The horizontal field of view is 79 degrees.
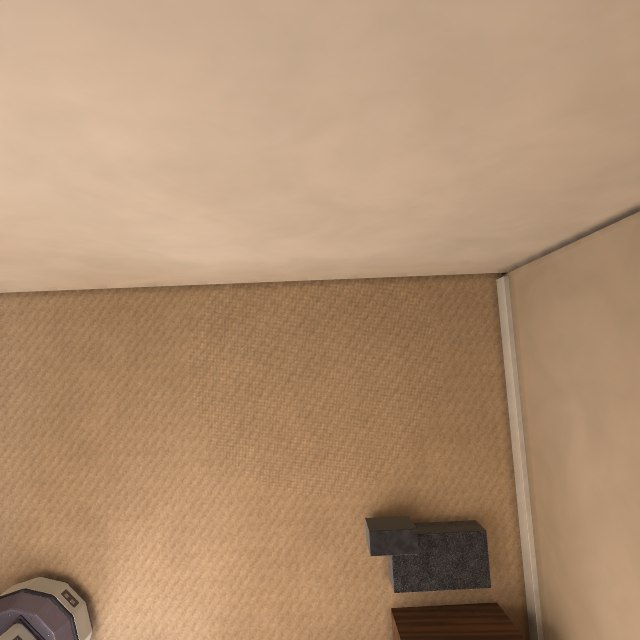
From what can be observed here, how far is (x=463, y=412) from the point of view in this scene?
7.324ft

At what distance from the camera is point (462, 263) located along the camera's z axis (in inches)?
80.72

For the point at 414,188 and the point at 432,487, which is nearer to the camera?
the point at 414,188

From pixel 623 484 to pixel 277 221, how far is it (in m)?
1.589

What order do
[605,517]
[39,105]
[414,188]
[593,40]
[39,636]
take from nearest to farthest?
[593,40] → [39,105] → [414,188] → [605,517] → [39,636]

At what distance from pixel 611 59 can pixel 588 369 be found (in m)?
1.302

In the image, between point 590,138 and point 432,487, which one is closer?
point 590,138

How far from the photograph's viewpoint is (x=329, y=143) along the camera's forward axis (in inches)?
34.34

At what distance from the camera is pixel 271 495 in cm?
217.1

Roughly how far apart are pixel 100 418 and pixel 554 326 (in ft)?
7.955

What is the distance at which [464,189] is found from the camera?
3.750 feet

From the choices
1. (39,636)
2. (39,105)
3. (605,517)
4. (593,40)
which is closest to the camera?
(593,40)

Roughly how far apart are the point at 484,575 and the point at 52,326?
8.936ft

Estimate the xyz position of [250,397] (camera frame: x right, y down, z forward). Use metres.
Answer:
(-0.397, 0.442, 2.228)

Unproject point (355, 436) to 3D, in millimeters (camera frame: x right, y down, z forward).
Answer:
(201, 660, 2211)

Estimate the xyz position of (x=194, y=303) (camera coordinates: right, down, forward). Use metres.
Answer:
(-0.734, -0.097, 2.284)

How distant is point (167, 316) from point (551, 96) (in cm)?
206.6

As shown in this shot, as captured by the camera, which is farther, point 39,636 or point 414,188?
point 39,636

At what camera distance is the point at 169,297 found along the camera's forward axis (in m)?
2.286

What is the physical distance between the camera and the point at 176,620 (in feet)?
6.874

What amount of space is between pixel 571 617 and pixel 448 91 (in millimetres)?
2271

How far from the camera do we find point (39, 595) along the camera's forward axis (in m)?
1.936

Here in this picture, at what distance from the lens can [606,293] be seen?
4.896 ft
